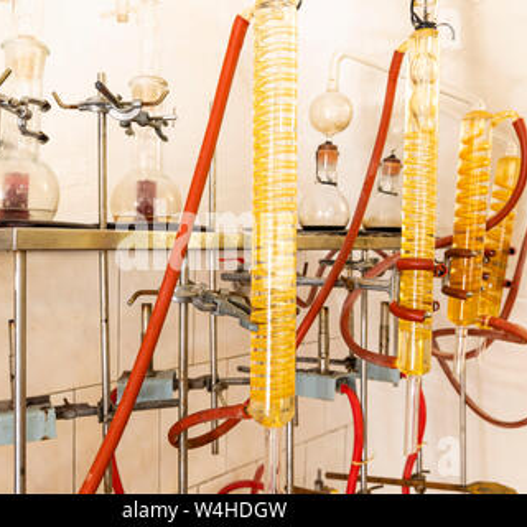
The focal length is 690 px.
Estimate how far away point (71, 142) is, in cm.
113.8
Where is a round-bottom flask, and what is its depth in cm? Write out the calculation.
Position in the image: (145, 186)
Endpoints: (145, 221), (149, 129)
Size in the image = √((149 - 145)² + (221 - 129)²) = 92 px
Actual size ≈ 12.8 cm
Depth = focal length × actual size / size in the image = 690 × 12.8 / 92 = 96.0 cm
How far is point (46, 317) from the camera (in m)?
1.114
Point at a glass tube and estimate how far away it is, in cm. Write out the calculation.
Position in the image: (420, 213)
Endpoints: (410, 450), (424, 28)
Size in the image = √((424 - 410)² + (450 - 28)²) = 422 px
Actual size ≈ 58.5 cm
Depth = focal length × actual size / size in the image = 690 × 58.5 / 422 = 95.7 cm
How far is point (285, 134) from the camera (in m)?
0.755
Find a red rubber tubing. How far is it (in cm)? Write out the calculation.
Position in the image: (172, 264)
Endpoints: (93, 491), (247, 23)
Size in the image = √((247 - 93)² + (491 - 23)²) = 493 px
Actual size ≈ 54.8 cm
Depth = focal length × actual size / size in the image = 690 × 54.8 / 493 = 76.7 cm
